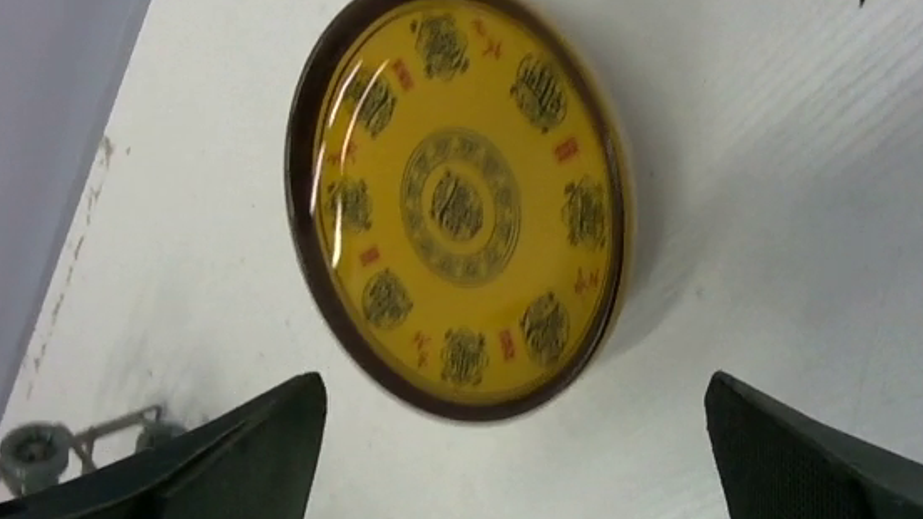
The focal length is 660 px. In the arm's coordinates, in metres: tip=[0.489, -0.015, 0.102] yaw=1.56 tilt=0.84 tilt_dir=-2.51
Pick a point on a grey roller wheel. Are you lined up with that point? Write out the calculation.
Grey roller wheel: pixel (32, 452)
Spot straight below the gripper: (626, 316)
Offset right in the image ~ -0.299 m
Offset up in the image ~ -0.104 m
Image right, in the arm's axes = (cos(yaw), sin(yaw)) = (cos(1.56), sin(1.56)) = (0.011, 1.000)
Image up, in the arm's axes = (-sin(yaw), cos(yaw)) = (-1.000, 0.011)
Move = offset right * image right + offset up * image up = -0.299 * (0.011, 1.000) + (-0.104) * (-1.000, 0.011) = (0.101, -0.300) m
Target = tip + move = (0.489, -0.015) + (0.101, -0.300) = (0.590, -0.315) m
Length of the move = sqrt(0.101**2 + (-0.300)**2) = 0.317 m
Lined up (within 0.02 m)? 0.317 >= 0.02, so no
